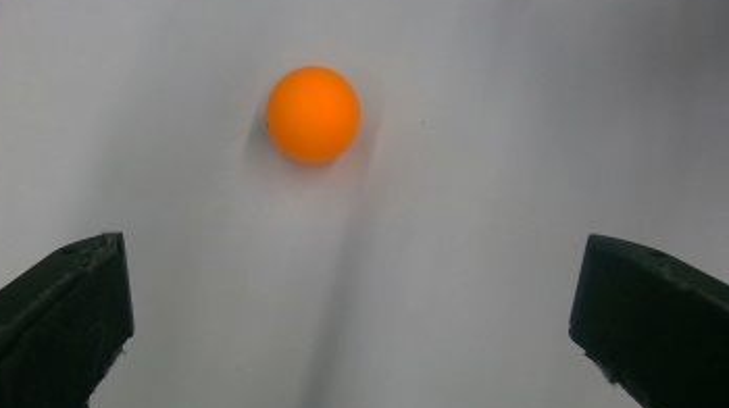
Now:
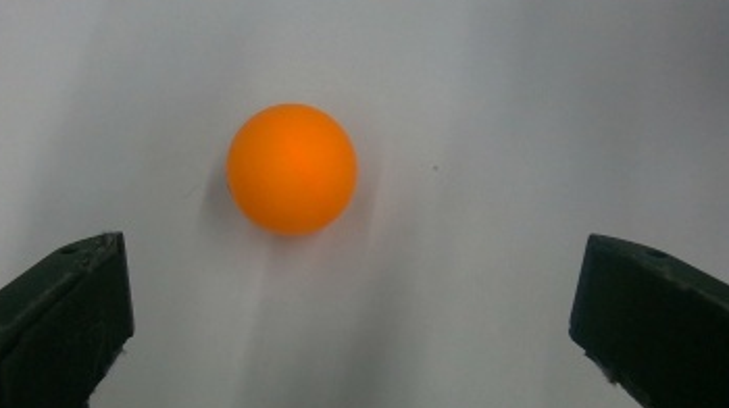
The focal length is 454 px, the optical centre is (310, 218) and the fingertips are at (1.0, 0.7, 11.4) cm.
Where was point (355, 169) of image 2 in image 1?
[359, 116]
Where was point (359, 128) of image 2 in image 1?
[367, 93]
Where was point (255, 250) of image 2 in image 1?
[282, 179]
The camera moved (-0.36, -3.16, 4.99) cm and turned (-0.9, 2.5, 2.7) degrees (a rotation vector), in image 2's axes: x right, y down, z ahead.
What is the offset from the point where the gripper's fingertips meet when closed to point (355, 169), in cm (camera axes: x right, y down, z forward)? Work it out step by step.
Match in image 1: (359, 116)
Lens distortion: small
With the camera's turn undone = (359, 116) rotated by (0.9, -2.5, -2.7) degrees = (334, 107)
Disparity in y = 107 - 169 = -62 px
Pixels from centre = 107 - 218 = -111 px
Depth = (focal length * move down - pixels from centre * move ahead) / disparity = (454 * (-3.16) - (-111) * 4.99) / (-62) = (-1434.64 - (-553.89)) / (-62) = -880.75 / (-62) = 14.2 cm
Right of the camera = (x - centre x) * depth / focal length = (355 - 310) * 14.2 / 454 = 1.4 cm
Down from the camera = (y - centre y) * depth / focal length = (169 - 218) * 14.2 / 454 = -1.5 cm
Offset = (right, down, depth) - fingertips = (1.4, -1.5, 14.2) - (1.0, 0.7, 11.4) = (0.4, -2.2, 2.8) cm
Would closing now pinch that exact spot? no
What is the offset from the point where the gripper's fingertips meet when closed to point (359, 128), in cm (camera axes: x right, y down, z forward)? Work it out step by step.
Match in image 1: (367, 93)
Lens distortion: small
With the camera's turn undone = (367, 93) rotated by (0.9, -2.5, -2.7) degrees = (341, 84)
Disparity in y = 84 - 128 = -44 px
Pixels from centre = 84 - 218 = -134 px
Depth = (focal length * move down - pixels from centre * move ahead) / disparity = (454 * (-3.16) - (-134) * 4.99) / (-44) = (-1434.64 - (-668.66)) / (-44) = -765.98 / (-44) = 17.4 cm
Right of the camera = (x - centre x) * depth / focal length = (359 - 310) * 17.4 / 454 = 1.9 cm
Down from the camera = (y - centre y) * depth / focal length = (128 - 218) * 17.4 / 454 = -3.4 cm
Offset = (right, down, depth) - fingertips = (1.9, -3.4, 17.4) - (1.0, 0.7, 11.4) = (0.9, -4.1, 6.0) cm
Would closing now pinch that exact spot? no
